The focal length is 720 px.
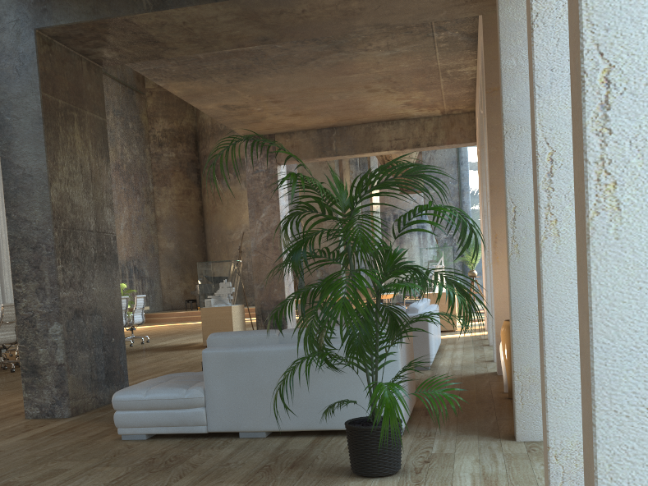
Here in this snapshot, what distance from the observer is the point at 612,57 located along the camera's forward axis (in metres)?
1.44

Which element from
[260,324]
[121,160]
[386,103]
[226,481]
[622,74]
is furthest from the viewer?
[121,160]

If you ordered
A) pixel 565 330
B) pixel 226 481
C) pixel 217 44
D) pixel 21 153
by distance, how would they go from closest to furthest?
pixel 565 330 < pixel 226 481 < pixel 21 153 < pixel 217 44

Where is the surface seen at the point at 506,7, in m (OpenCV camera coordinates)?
(1.04, -1.33, 4.35)

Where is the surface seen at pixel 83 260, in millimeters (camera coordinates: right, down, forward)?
(-2186, 163, 6574)

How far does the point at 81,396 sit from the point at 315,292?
12.2 ft

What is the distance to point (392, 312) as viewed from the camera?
12.9 ft

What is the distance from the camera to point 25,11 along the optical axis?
6.28 metres

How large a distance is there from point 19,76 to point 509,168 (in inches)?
167

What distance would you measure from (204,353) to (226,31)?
311 cm

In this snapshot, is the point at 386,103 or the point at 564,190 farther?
the point at 386,103

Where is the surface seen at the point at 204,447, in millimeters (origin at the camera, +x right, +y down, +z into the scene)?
(-778, 1325, 4573)

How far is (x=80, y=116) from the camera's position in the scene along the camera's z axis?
683 centimetres

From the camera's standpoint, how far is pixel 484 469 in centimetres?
364

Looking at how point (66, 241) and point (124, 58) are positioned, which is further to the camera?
point (124, 58)

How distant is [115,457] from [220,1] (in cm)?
360

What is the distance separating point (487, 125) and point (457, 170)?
40.9ft

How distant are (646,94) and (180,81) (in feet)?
30.3

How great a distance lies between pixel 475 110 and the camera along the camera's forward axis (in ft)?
42.7

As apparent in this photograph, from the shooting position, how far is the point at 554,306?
7.75ft

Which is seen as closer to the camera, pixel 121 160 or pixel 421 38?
pixel 421 38

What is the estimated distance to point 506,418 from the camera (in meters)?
4.92

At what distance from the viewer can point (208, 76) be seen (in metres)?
9.97
